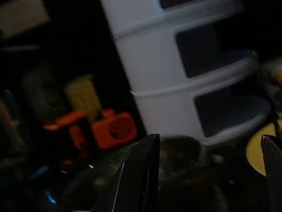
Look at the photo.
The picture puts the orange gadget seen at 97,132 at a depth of 26.0 inches.
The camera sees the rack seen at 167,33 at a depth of 18.0 inches.
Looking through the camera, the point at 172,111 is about 19.4 inches away.
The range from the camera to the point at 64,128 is 26.5 inches.
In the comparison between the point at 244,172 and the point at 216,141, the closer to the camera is the point at 244,172.
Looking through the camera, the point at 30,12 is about 34.6 inches away.
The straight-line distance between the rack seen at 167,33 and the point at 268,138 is 14.6 inches.
